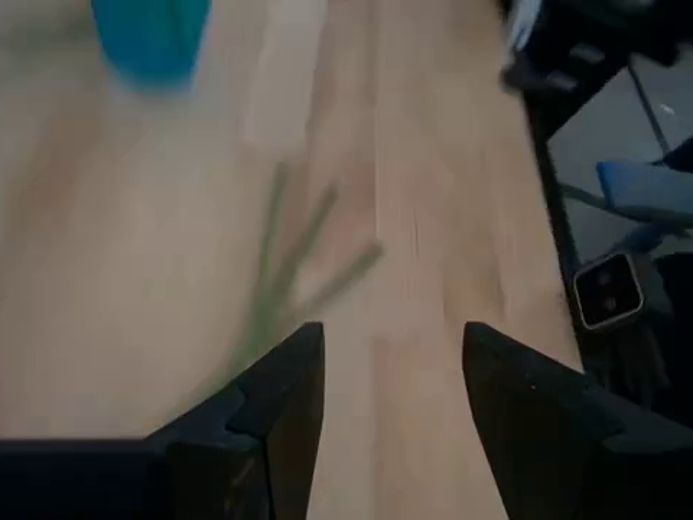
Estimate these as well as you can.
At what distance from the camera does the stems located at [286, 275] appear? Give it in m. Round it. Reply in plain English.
The stems located at [286, 275] has a depth from the camera of 0.26 metres.
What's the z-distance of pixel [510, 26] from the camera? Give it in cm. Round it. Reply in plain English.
Pixel [510, 26] has a depth from the camera of 50 centimetres.
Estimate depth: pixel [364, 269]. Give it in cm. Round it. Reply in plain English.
From the viewpoint of this photo, pixel [364, 269] is 28 centimetres away.
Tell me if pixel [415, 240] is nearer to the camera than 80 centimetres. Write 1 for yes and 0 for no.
1
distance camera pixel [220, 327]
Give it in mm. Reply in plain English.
The z-distance from the camera to pixel [220, 327] is 232 millimetres.
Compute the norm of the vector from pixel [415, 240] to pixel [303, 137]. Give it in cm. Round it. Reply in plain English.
Measured in 3D, the distance from pixel [415, 240] to pixel [303, 137] is 10 centimetres.
